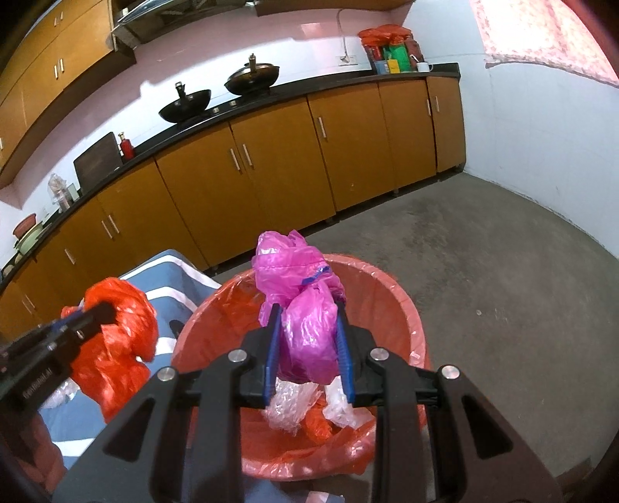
The distance separating the bunched magenta plastic bag located at [301, 305] and the spot at [479, 326] is roughly 78 cm.
Depth-wise, of the spot at [479, 326] and the spot at [241, 57], the nearer is the spot at [479, 326].
Taking depth into account, the spot at [145, 232] and the spot at [203, 224] are 32 cm apart.
